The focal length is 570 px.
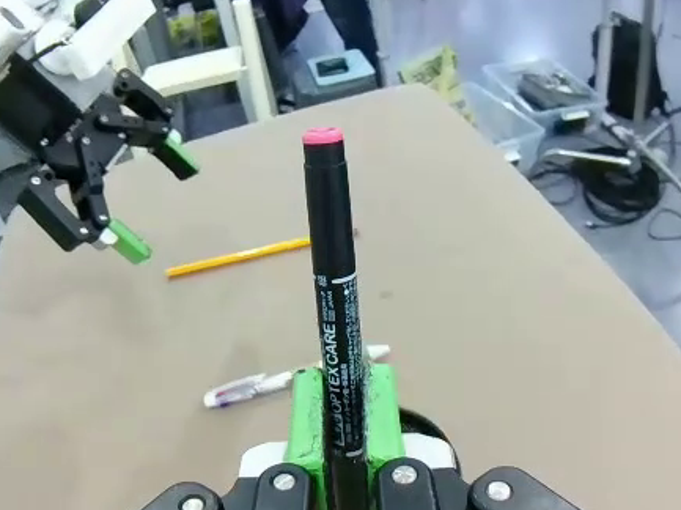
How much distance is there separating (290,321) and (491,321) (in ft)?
0.53

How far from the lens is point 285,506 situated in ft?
0.30

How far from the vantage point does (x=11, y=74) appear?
0.32 meters

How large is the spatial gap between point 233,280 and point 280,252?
0.173 feet

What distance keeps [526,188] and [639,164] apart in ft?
4.50

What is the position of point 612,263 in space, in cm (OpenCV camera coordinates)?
(80.5, 2.0, 155.5)

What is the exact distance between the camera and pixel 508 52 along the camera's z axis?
276.4 centimetres

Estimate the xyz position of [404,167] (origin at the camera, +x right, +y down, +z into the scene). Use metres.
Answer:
(0.069, -0.094, 0.605)

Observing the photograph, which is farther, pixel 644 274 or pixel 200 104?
pixel 200 104

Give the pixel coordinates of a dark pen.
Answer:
[334, 268]

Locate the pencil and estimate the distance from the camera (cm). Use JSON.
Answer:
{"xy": [236, 258], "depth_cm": 52.4}

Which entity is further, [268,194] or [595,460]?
[268,194]

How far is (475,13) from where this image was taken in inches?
130.11

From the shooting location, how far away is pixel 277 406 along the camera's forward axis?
0.40 m

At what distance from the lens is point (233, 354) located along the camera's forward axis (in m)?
0.44

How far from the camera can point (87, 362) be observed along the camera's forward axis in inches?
17.79

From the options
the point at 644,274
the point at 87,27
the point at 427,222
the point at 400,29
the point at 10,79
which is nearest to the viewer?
the point at 87,27

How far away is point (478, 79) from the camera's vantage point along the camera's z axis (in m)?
2.55

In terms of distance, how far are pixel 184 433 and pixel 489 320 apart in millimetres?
246
